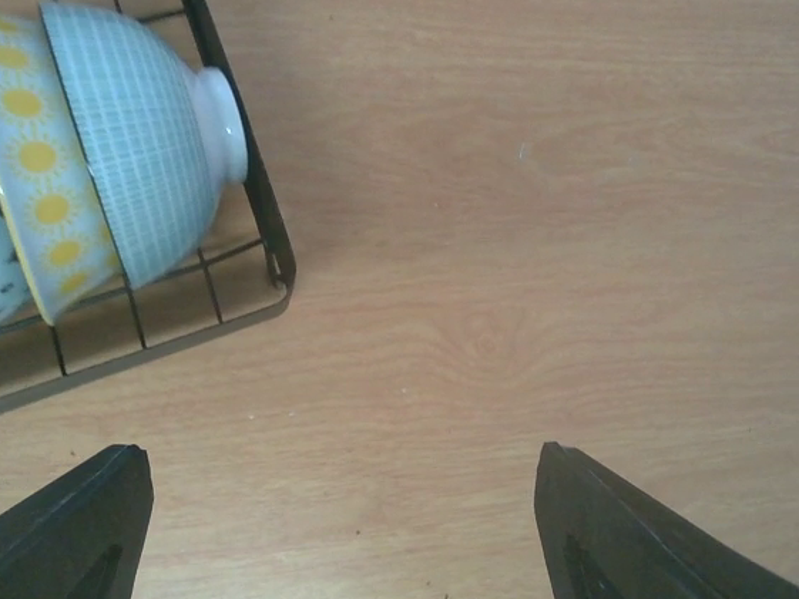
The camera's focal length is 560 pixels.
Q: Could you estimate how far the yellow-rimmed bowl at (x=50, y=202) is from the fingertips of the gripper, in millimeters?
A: 135 mm.
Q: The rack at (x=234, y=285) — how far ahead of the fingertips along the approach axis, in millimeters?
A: 182 mm.
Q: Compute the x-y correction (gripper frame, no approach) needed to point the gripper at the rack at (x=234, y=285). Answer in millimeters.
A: 57 mm left, 53 mm down.
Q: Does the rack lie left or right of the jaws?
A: Left.
